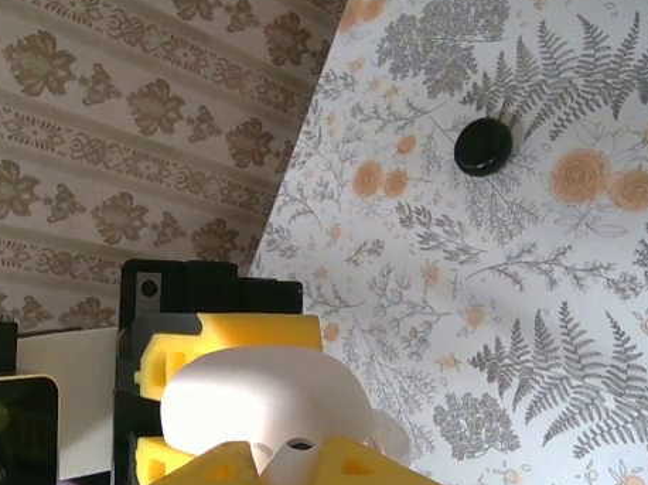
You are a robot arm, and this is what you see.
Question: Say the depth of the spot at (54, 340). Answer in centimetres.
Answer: roughly 17.9 centimetres

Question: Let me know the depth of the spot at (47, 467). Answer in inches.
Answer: roughly 6.3 inches

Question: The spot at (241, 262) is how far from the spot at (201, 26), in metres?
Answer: roughly 0.318 metres

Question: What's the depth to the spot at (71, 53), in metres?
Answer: roughly 0.580 metres

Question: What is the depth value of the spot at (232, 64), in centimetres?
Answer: roughly 69.2 centimetres

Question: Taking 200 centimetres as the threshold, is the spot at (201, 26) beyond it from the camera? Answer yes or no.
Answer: no

